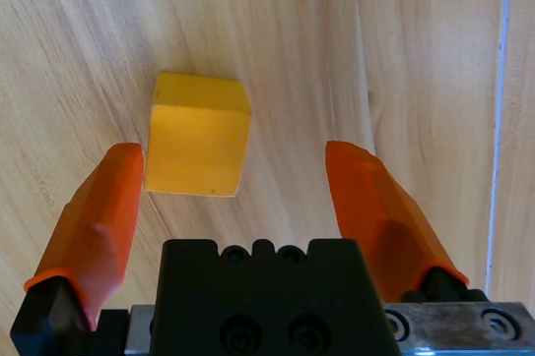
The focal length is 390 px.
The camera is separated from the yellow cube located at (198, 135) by 15.2 cm.
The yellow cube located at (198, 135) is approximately 3.9 cm in width.
